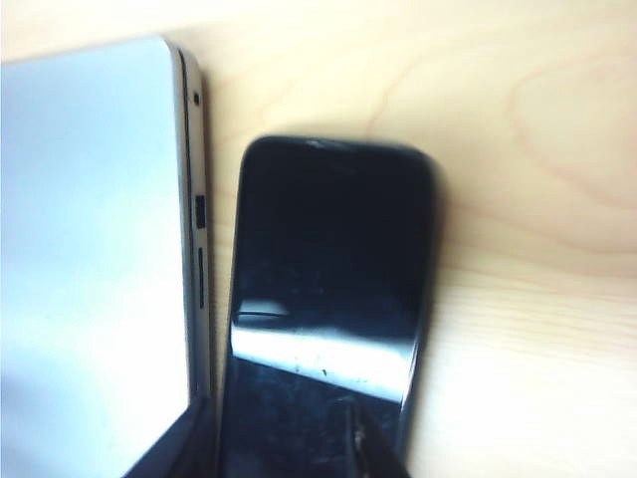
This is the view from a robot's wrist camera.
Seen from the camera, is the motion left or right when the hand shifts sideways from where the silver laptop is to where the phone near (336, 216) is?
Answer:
right
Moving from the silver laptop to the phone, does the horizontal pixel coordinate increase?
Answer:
yes
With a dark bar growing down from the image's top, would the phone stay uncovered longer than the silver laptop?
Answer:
no
